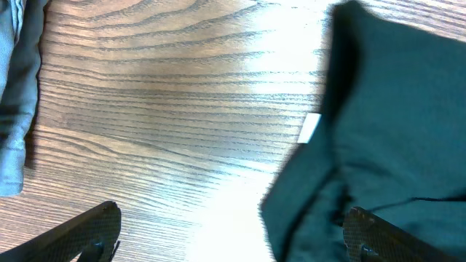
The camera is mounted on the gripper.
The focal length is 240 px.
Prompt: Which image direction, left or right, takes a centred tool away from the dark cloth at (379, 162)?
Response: left

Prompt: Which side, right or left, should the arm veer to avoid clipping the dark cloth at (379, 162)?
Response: left

